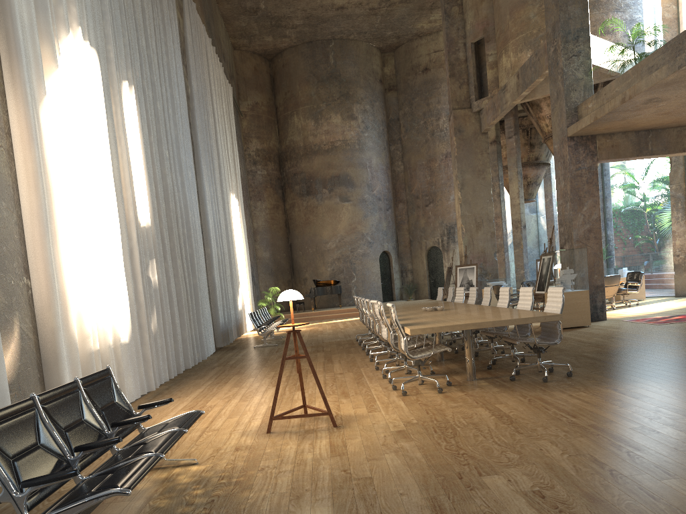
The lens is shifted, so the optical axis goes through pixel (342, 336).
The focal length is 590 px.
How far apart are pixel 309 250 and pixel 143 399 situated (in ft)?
60.8

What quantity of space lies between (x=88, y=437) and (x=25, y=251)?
249cm

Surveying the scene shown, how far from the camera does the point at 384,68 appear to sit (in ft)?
87.8

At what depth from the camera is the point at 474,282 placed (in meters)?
17.5

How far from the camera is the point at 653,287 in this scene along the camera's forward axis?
32.7 metres

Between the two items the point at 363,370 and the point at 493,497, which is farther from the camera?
the point at 363,370

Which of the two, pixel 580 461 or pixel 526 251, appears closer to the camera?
pixel 580 461

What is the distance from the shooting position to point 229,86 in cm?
2059

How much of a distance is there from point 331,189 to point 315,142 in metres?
2.10

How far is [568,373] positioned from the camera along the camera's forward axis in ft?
21.8

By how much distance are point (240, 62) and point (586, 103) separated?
57.7ft

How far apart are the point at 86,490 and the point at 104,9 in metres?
7.13

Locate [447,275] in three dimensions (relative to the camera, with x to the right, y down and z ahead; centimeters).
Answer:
(345, -202, 1939)

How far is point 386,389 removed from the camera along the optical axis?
6.96 metres

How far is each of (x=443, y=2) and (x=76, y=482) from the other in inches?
770

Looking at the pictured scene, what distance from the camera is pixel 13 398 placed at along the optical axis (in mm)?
4879

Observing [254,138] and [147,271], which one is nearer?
[147,271]

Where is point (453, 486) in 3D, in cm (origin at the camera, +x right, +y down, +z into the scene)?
(67, 91, 357)

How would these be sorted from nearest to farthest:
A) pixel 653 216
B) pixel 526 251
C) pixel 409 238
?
pixel 526 251, pixel 409 238, pixel 653 216

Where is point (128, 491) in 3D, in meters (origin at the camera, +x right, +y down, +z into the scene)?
(-1.02, 0.73, 2.78)

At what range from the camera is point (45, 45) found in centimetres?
580

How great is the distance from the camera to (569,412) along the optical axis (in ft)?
16.6

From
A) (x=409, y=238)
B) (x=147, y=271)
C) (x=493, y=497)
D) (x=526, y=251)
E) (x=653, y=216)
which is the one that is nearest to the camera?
(x=493, y=497)
